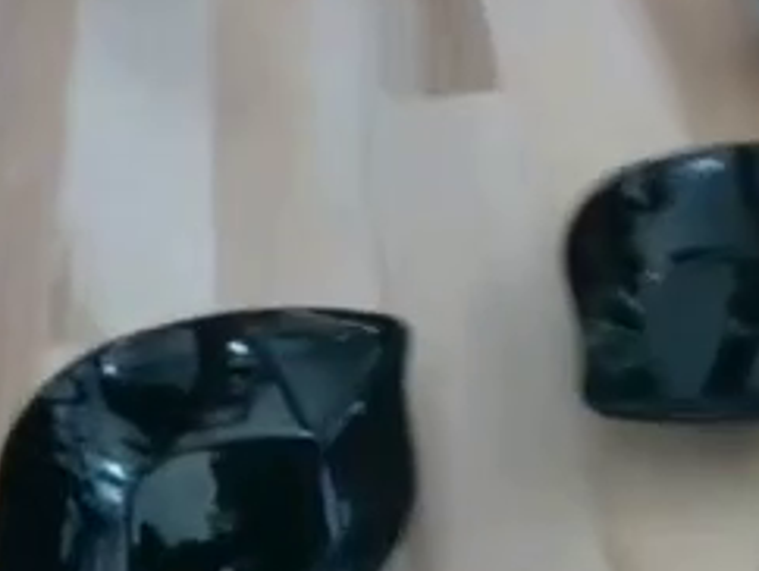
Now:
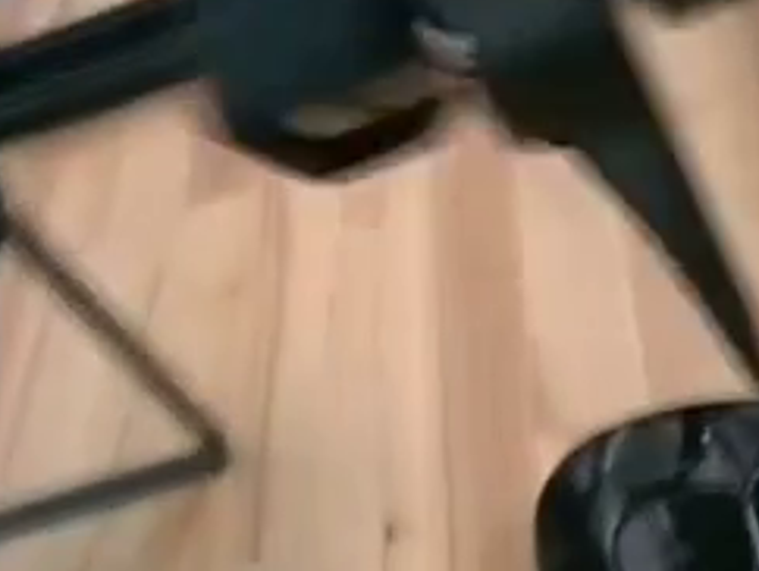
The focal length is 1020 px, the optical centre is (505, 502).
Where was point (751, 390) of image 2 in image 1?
[347, 302]
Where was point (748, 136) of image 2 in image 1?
[388, 4]
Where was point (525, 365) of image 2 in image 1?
[48, 248]
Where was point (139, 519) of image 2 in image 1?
out of view
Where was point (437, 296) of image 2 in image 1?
out of view
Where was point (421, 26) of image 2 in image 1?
out of view
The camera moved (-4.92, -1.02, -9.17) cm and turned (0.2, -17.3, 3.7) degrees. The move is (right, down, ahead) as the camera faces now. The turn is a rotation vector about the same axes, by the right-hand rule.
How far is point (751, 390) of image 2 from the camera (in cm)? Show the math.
In image 1: (347, 302)
Lens distortion: small
Corrected for the turn = (347, 302) rotated by (-0.2, 17.3, -3.7) degrees = (645, 307)
Parallax in x = 645 - 751 = -106 px
Pixels from centre = 645 - 505 = 140 px
Depth = (focal length * move right - pixels from centre * move ahead) / parallax = (1020 * (-4.92) - 140 * (-9.17)) / (-106) = (-5018.4 - (-1283.8)) / (-106) = -3734.6 / (-106) = 35.2 cm
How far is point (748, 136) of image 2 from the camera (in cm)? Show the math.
In image 1: (388, 4)
Lens distortion: small
Corrected for the turn = (388, 4) rotated by (-0.2, 17.3, -3.7) degrees = (666, 4)
Parallax in y = 4 - 136 = -132 px
Pixels from centre = 4 - 502 = -498 px
Depth = (focal length * move down - pixels from centre * move ahead) / parallax = (1020 * (-1.02) - (-498) * (-9.17)) / (-132) = (-1040.4 - 4566.66) / (-132) = -5607.06 / (-132) = 42.5 cm
